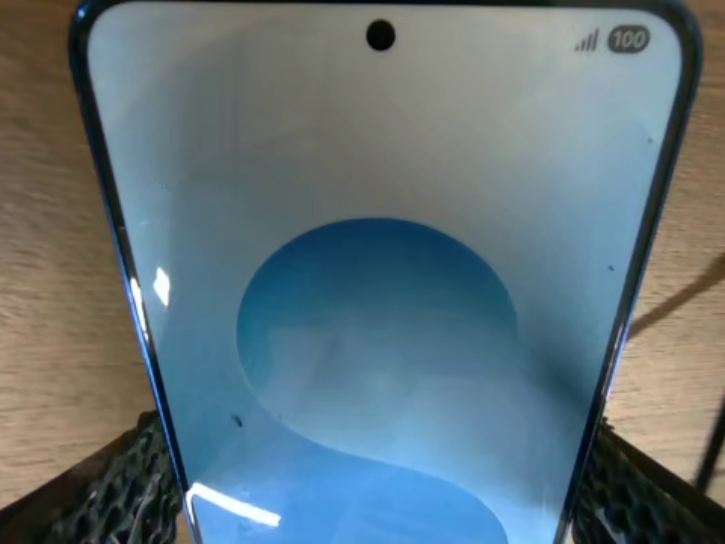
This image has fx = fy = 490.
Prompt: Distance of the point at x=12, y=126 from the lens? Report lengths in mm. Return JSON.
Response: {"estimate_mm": 99}

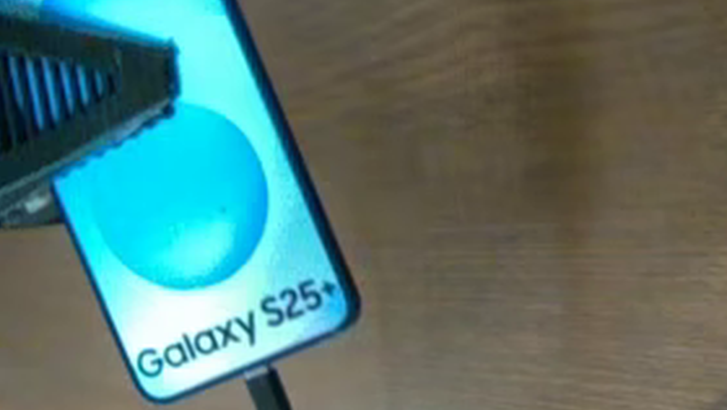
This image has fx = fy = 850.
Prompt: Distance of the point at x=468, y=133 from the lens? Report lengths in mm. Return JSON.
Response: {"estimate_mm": 280}

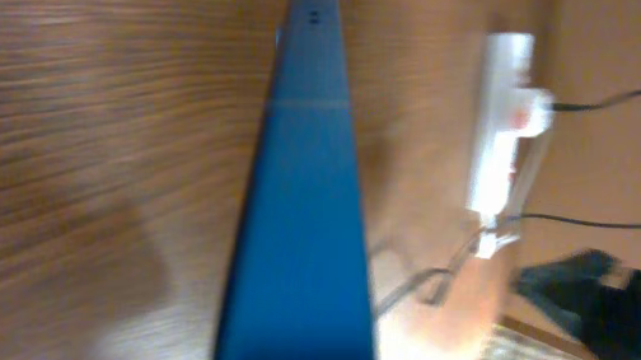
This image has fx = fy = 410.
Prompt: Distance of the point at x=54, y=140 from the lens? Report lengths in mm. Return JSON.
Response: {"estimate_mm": 118}

